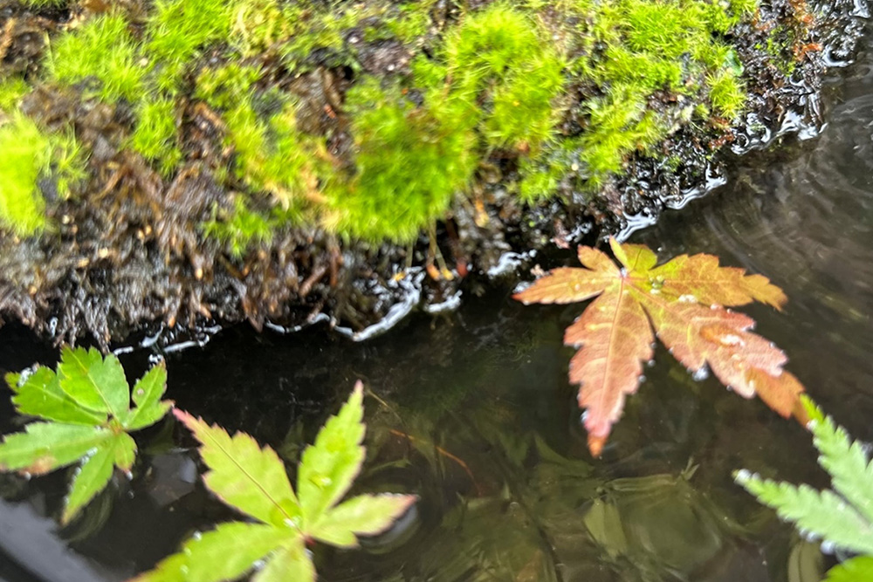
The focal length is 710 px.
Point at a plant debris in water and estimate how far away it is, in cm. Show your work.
Position in the image: (666, 317)
Edge pixels: (514, 296), (784, 353)
Apparent span = √((784 - 514)² + (353 - 296)²) = 276 px
True span ≈ 5.8 cm
Distance = focal length × true span / apparent span = 710 × 5.8 / 276 = 14.9 cm
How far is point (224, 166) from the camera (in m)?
0.155
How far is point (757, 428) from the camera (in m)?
0.152
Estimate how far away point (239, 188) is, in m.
0.155
